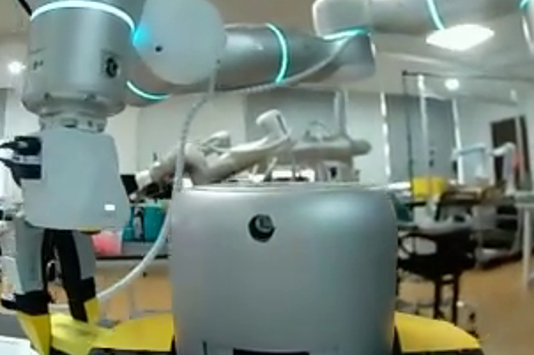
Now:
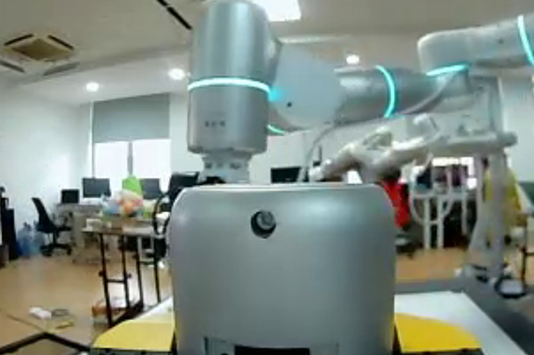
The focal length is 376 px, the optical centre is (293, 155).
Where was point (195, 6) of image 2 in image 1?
out of view
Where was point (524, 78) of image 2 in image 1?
[371, 94]
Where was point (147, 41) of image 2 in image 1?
out of view
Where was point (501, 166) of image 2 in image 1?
[351, 176]
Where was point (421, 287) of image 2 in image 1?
hidden
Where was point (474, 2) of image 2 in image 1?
hidden
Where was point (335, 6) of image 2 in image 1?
out of view
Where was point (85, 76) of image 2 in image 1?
out of view
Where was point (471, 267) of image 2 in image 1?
hidden
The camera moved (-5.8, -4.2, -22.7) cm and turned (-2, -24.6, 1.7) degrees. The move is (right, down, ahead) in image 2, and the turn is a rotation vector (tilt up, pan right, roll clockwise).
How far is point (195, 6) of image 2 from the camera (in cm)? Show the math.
Match in image 1: out of view, so can't triangulate
Depth ~ 319.8 cm
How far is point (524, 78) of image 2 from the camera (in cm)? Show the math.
Match in image 1: (371, 94)
Lens distortion: too large to triangulate
Depth ~ 513.4 cm
